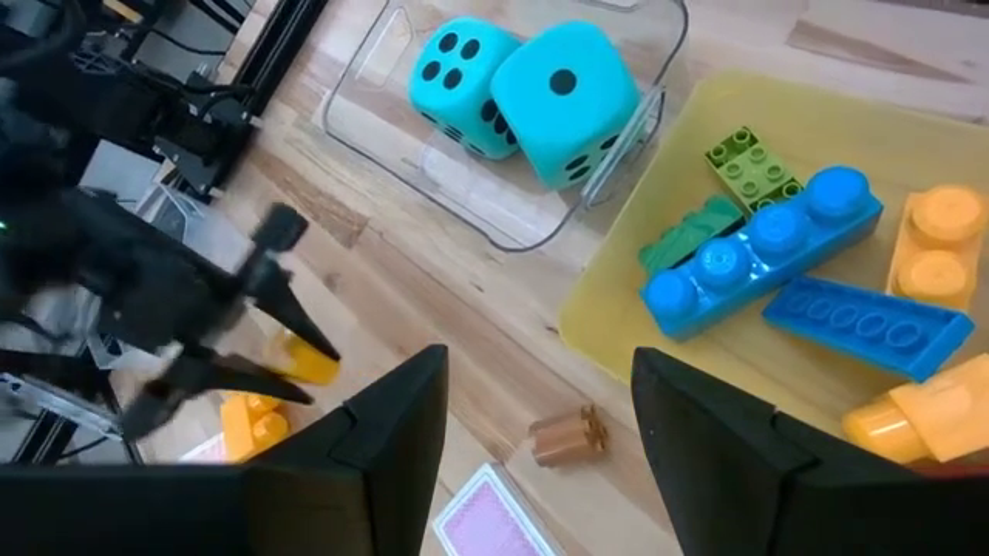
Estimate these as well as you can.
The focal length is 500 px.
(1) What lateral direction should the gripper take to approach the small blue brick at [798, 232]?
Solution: right
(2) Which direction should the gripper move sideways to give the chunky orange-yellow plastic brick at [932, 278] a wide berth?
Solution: left
